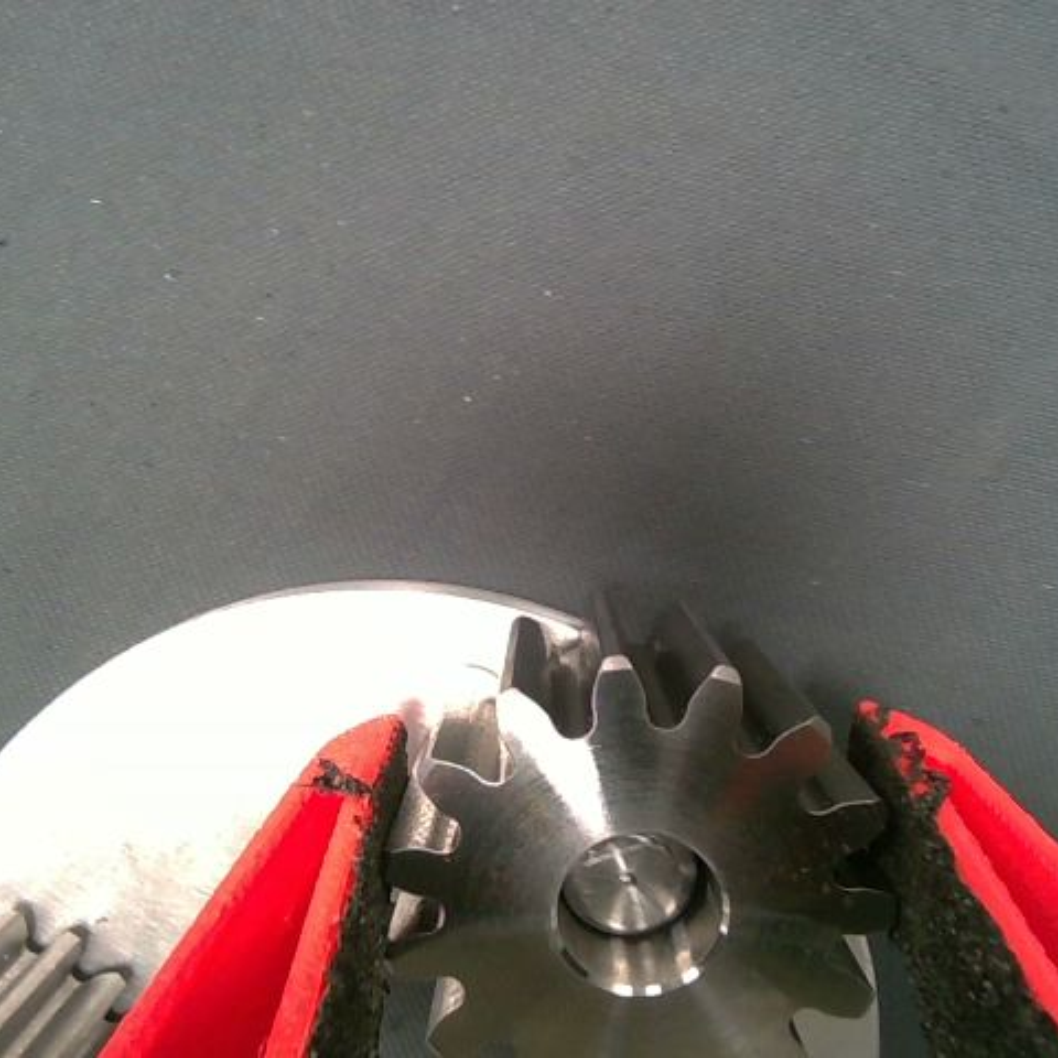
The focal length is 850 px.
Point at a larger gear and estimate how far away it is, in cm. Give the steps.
Location: (629, 827)
Opposite edges: (395, 832), (876, 832)
Span in pixels = 876 - 395 = 481 px
Actual span ≈ 4.5 cm
Distance from the camera = focal length * actual span / span in pixels = 850 * 4.5 / 481 = 8.0 cm
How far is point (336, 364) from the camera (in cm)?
10.7
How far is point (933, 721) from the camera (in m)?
0.117
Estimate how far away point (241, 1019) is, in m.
0.062
